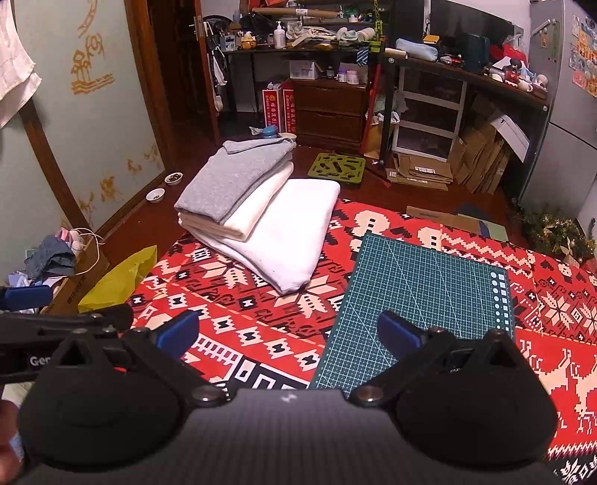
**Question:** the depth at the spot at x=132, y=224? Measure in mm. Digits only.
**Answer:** 1379

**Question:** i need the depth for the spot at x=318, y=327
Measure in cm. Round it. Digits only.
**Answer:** 37

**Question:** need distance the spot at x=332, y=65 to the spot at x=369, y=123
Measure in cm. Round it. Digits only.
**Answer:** 49

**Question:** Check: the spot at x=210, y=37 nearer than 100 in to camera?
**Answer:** yes

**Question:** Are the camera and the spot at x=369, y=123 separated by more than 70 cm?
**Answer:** yes

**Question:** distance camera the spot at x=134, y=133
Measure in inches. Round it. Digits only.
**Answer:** 52

